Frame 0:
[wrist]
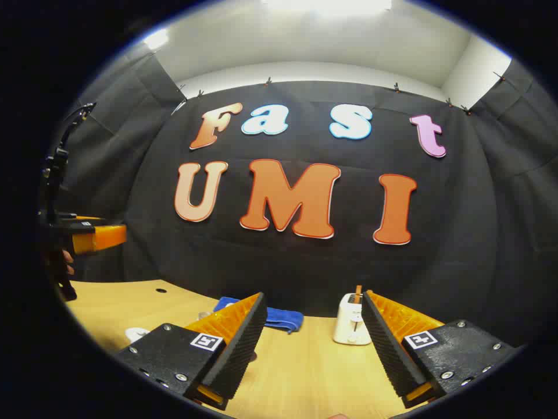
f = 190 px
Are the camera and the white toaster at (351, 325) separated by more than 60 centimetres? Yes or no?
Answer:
no
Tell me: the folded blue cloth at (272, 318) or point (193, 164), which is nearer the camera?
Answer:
the folded blue cloth at (272, 318)
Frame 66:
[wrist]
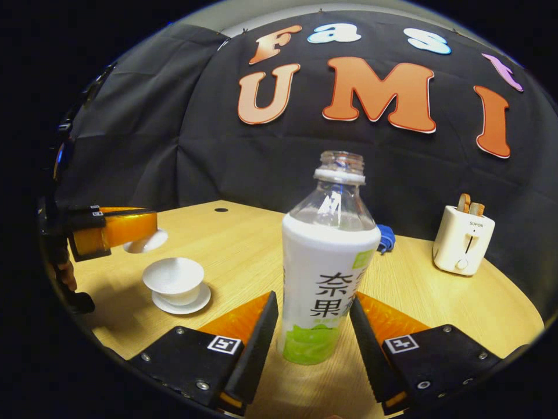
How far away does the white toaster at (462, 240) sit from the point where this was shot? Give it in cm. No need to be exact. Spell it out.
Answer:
twenty-two centimetres
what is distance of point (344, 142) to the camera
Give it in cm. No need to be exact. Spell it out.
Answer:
forty-seven centimetres
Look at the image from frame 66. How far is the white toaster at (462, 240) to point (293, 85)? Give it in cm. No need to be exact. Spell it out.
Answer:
sixty-eight centimetres
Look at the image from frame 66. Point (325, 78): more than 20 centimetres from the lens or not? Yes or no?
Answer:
yes
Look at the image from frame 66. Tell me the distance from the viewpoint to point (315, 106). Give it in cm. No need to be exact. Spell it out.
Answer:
forty-eight centimetres
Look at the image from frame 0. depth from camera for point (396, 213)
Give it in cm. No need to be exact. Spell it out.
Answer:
fifty-two centimetres
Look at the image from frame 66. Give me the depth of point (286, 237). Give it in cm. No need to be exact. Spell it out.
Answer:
ten centimetres
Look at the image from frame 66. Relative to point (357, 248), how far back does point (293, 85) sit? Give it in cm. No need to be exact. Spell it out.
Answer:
forty-one centimetres
